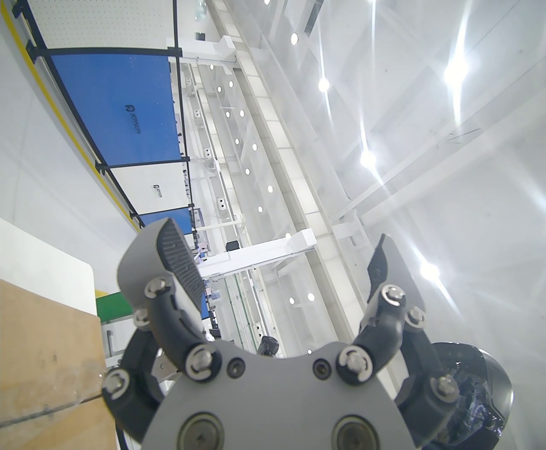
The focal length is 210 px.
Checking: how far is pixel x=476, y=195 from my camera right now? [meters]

The depth is 3.030 meters.

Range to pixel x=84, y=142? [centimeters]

I'd estimate 218.3 centimeters.

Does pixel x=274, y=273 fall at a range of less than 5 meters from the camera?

No

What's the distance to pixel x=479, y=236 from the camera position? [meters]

Somewhere near 3.099 meters.

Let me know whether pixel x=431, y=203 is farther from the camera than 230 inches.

No

